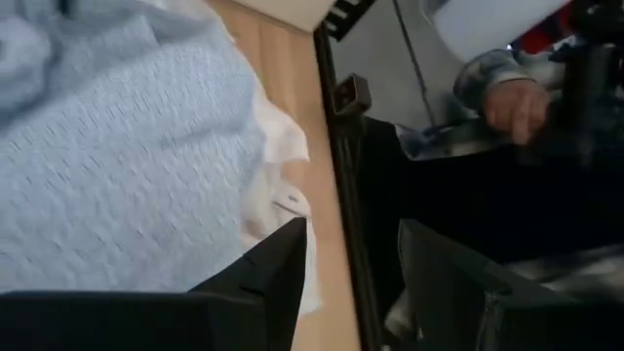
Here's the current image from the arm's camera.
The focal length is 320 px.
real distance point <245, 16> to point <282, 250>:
41.7 centimeters.
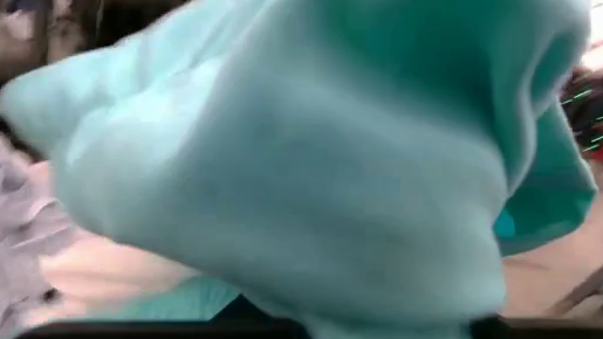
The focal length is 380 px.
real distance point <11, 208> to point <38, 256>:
5.0 centimeters.
